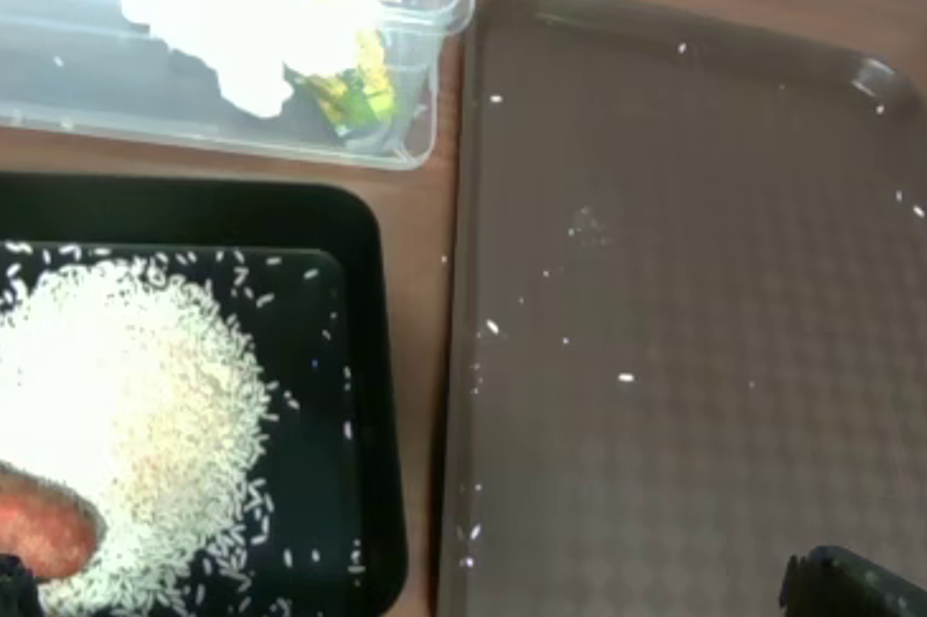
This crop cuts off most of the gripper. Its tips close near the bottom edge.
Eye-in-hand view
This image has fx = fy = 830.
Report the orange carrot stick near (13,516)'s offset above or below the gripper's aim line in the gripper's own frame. Go 12.3 cm down.
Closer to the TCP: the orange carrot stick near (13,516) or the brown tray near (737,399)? The answer is the orange carrot stick.
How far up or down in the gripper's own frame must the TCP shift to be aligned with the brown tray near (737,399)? Move the gripper 14.7 cm down.
